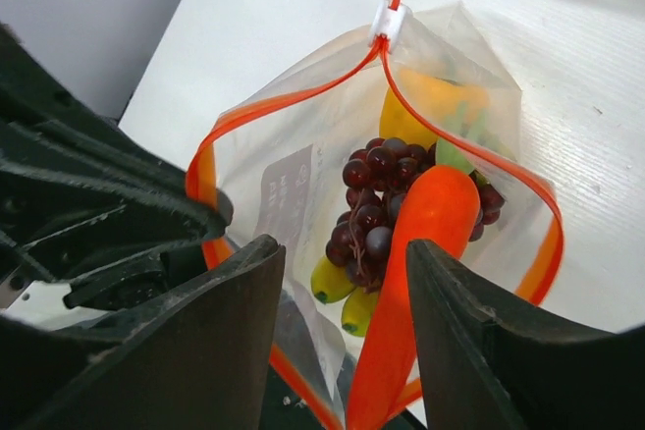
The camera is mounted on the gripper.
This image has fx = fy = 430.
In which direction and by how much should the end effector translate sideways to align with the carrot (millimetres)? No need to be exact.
51 to the right
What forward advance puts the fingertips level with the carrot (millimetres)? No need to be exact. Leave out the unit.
60
